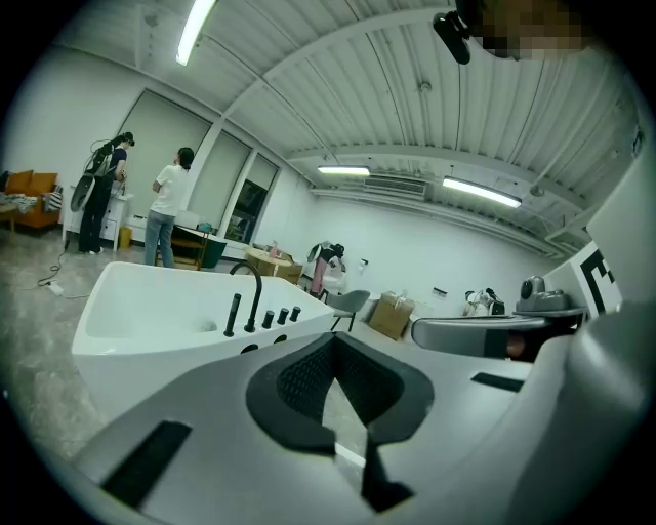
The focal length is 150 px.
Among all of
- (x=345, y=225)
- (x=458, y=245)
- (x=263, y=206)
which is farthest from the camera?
(x=345, y=225)

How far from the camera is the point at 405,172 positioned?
244.5 cm

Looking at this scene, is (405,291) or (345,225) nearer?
(405,291)

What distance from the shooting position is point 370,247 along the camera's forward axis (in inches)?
139.97

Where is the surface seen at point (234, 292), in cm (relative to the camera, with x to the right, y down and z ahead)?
(-80.5, 26.9, 115.9)

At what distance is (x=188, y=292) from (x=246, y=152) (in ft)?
10.659

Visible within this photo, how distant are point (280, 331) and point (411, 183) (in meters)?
2.997

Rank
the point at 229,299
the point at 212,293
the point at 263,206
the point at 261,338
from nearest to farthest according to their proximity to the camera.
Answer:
the point at 261,338 < the point at 212,293 < the point at 229,299 < the point at 263,206

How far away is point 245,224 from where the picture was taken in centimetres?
336.1

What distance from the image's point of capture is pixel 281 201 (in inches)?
146.66

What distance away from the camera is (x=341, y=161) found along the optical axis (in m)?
2.903

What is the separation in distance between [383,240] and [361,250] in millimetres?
581

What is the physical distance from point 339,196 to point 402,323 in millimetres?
3252

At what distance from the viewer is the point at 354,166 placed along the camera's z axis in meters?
2.463

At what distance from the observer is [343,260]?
150.88 inches

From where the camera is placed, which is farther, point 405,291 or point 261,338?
point 405,291

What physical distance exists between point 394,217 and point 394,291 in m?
1.676

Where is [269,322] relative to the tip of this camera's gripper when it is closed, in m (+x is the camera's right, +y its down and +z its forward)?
(-0.309, 0.250, 0.590)

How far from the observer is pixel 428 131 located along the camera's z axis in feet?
4.654

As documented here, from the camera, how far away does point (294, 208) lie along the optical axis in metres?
4.137

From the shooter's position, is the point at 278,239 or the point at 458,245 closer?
the point at 458,245

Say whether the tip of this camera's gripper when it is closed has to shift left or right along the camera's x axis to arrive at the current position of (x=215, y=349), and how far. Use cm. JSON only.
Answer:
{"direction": "left", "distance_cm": 44.6}

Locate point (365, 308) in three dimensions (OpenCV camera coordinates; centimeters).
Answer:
(62.1, 84.8, 265.9)

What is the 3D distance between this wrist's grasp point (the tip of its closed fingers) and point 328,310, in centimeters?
116.8

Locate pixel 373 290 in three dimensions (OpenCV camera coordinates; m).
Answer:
(0.971, 0.678, 3.385)

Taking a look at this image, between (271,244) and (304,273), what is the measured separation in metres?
1.241

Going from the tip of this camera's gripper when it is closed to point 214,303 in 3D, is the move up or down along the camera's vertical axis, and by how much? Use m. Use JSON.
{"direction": "down", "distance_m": 0.274}
